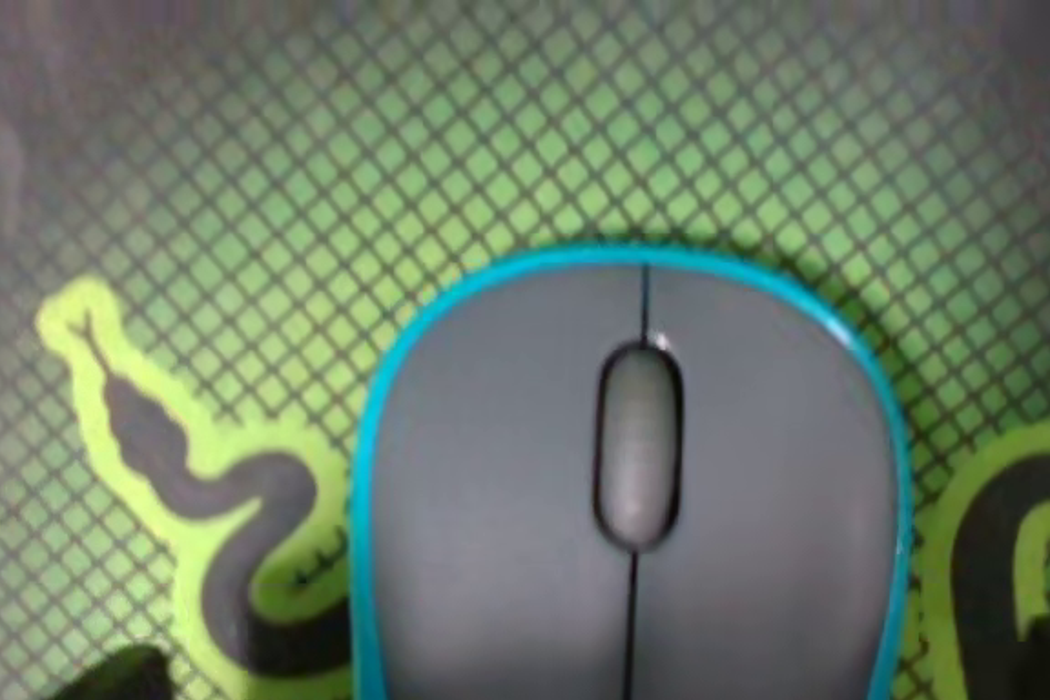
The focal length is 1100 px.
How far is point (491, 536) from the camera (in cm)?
10.7
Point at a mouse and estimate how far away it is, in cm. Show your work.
Pixel: (631, 505)
Endpoints: (350, 559), (906, 559)
Size in the image = 906 − 350 = 556 px
True size ≈ 5.6 cm
Depth = focal length × true size ÷ size in the image = 1100 × 5.6 ÷ 556 = 11.1 cm
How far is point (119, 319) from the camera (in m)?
0.132
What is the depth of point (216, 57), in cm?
12.6
